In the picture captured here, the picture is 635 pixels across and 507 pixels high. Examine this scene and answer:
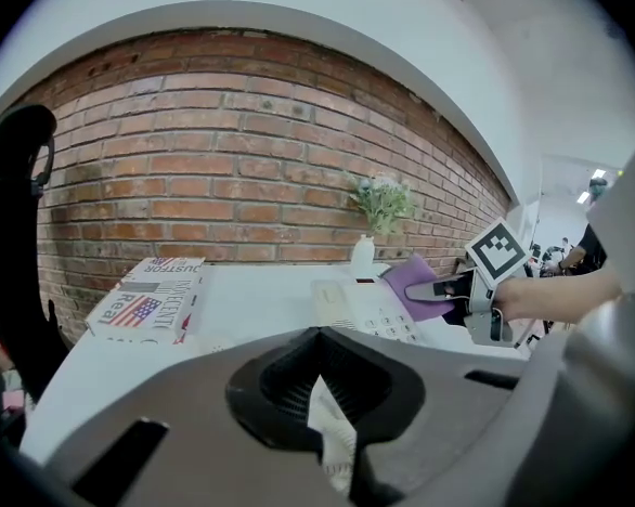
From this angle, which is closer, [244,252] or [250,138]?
[250,138]

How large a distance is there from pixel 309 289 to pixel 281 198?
258mm

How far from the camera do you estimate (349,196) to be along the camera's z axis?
0.50m

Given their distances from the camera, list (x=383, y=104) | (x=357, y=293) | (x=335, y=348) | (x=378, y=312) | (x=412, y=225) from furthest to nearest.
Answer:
(x=412, y=225) → (x=383, y=104) → (x=357, y=293) → (x=378, y=312) → (x=335, y=348)

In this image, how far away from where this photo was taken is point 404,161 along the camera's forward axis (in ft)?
1.74

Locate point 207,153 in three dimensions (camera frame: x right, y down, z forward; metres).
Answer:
(-0.278, -0.252, 0.325)

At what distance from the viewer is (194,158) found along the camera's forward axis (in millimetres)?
318

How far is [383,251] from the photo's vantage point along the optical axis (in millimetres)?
638

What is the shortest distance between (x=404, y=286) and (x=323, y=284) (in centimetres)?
15.0

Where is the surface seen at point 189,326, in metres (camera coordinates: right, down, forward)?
(-0.211, 0.123, 0.217)

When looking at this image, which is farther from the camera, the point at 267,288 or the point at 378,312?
the point at 267,288

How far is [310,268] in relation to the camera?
0.51m

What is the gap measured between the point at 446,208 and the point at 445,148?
30.5cm

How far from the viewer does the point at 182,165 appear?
31.1cm

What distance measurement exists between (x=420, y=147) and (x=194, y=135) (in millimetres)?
790

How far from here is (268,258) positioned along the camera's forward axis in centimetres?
48.0

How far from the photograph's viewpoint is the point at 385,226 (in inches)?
17.24

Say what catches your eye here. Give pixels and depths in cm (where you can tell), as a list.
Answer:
- phone [371,315]: 24.1 cm
- small white scrap [333,439]
